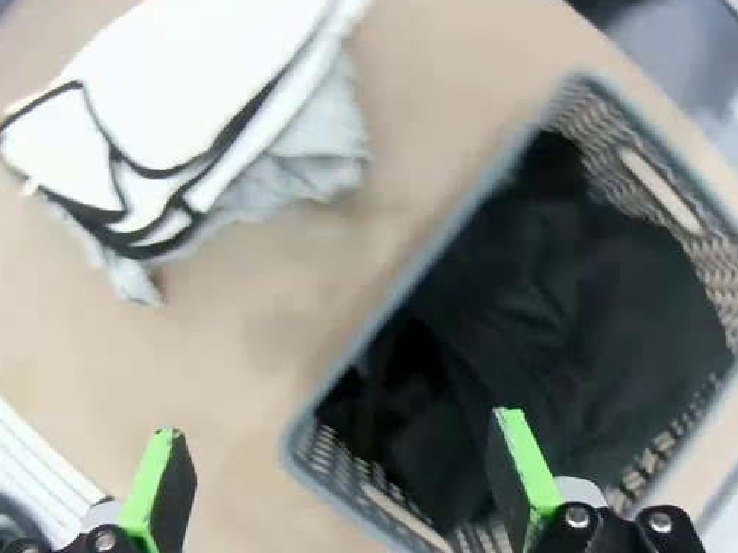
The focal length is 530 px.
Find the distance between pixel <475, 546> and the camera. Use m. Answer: 0.370 m.
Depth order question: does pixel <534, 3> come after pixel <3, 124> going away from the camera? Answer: Yes.
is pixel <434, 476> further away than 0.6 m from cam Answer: No.
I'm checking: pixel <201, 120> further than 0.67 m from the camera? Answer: No.
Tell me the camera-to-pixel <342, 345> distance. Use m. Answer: 0.409 m.
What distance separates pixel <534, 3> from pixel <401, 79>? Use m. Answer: 0.147 m.
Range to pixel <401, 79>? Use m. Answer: 0.405 m.
